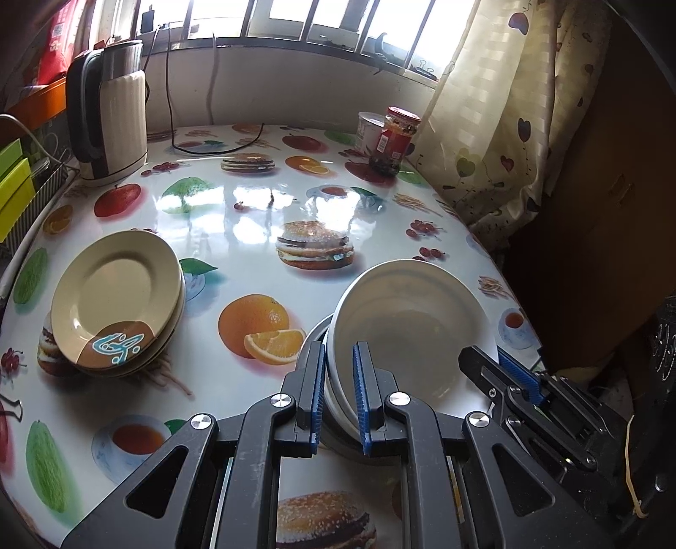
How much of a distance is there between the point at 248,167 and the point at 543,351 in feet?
1.84

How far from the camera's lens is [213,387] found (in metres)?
0.18

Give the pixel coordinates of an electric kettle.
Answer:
[112,114]

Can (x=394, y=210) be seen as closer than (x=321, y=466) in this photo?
No

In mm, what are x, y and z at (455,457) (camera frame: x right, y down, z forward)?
(37, 54, 61)

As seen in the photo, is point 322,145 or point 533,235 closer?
point 322,145

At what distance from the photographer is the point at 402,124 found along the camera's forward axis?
0.40 meters

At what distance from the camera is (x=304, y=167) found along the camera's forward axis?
16.72 inches

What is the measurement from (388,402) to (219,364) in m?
0.17

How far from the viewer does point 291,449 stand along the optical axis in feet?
0.21

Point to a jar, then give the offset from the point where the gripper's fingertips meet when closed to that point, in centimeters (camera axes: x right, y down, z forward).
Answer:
(393, 139), offset (10.7, -30.2, 29.2)

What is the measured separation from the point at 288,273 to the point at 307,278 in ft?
0.07

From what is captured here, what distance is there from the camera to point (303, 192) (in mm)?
372

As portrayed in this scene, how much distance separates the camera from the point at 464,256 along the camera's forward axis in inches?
14.92

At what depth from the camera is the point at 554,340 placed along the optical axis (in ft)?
2.39

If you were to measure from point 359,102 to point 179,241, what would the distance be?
578 mm

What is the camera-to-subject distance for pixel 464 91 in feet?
1.47

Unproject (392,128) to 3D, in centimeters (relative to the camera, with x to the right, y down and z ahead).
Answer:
(10.3, -28.5, 40.8)

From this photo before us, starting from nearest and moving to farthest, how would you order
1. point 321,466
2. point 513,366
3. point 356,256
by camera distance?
point 513,366
point 321,466
point 356,256

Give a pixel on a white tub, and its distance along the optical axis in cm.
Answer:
(370, 131), 47.4 cm

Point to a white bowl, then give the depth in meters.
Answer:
(414, 321), 0.164 meters
